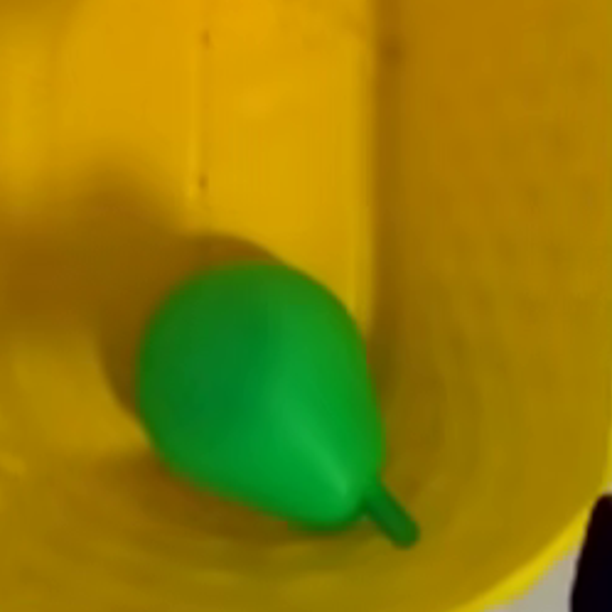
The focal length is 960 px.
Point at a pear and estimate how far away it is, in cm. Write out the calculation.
Location: (264, 392)
Edge pixels: (218, 267), (294, 526)
Span in pixels = √((294 - 218)² + (526 - 267)²) = 270 px
Real span ≈ 7.5 cm
Distance from the camera = focal length × real span / span in pixels = 960 × 7.5 / 270 = 26.7 cm
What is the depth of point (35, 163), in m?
0.293
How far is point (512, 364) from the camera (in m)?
0.251
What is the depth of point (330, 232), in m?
0.312
